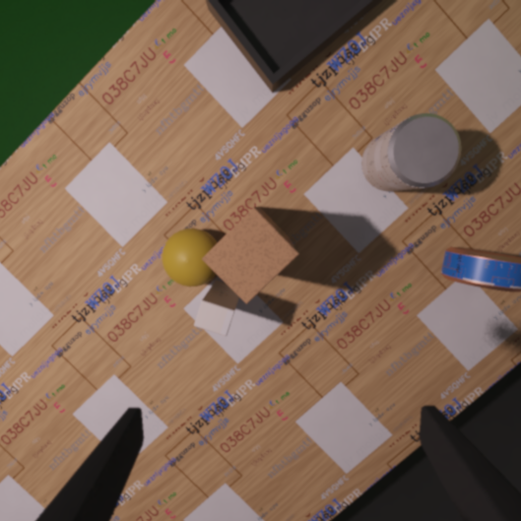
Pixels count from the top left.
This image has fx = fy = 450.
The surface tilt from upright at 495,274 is 79°.
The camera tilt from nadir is 7°.
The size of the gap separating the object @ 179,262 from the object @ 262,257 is 0.5 cm.
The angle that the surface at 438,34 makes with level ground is 0°.
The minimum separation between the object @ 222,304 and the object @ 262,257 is 2.7 cm.
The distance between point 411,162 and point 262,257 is 16.8 cm.
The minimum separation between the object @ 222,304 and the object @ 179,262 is 0.6 cm.
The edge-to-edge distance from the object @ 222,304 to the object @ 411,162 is 19.6 cm.
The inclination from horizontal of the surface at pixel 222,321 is 0°.
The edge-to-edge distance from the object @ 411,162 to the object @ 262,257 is 11.2 cm.
